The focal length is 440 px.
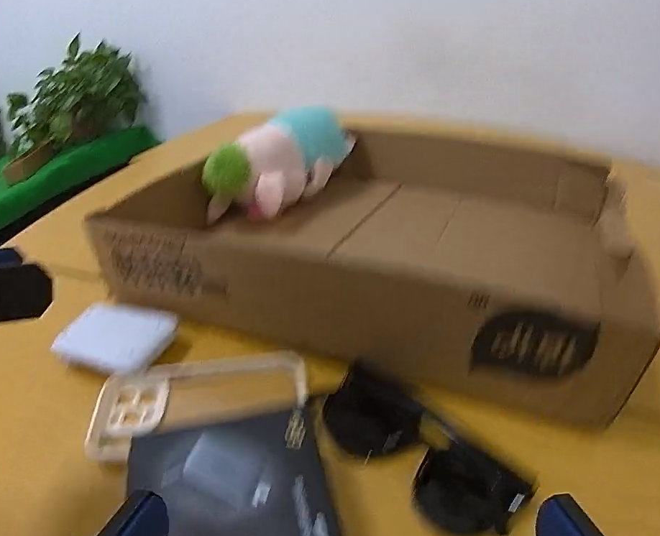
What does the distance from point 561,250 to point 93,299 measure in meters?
0.488

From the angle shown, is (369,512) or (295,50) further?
(295,50)

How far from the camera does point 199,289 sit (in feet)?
1.066

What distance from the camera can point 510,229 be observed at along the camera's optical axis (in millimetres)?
460

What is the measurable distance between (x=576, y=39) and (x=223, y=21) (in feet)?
2.866

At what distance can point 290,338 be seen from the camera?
30.8cm

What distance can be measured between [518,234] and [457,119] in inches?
24.19

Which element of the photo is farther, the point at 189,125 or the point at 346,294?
the point at 189,125

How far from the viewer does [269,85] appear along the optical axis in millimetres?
1123

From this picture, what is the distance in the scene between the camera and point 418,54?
929 millimetres

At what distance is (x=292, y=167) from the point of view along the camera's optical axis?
48.2cm

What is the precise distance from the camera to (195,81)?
1.203 metres

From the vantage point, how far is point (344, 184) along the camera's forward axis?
590 millimetres

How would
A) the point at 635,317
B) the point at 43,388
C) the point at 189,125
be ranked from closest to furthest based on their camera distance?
the point at 635,317 → the point at 43,388 → the point at 189,125

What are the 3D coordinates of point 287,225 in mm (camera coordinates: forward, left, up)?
(486, 46, 47)

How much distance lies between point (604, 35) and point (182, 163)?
0.898m

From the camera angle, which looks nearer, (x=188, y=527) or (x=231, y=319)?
(x=188, y=527)

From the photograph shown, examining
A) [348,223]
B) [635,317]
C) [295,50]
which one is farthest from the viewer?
[295,50]

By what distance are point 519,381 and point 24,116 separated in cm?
159.5

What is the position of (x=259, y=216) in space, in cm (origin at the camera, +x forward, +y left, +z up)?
(50.0, 8.0, 6.0)

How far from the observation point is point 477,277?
38.0cm

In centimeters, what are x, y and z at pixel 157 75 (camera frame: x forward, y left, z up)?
(123.5, 53.8, 63.4)

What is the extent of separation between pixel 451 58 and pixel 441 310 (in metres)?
0.861
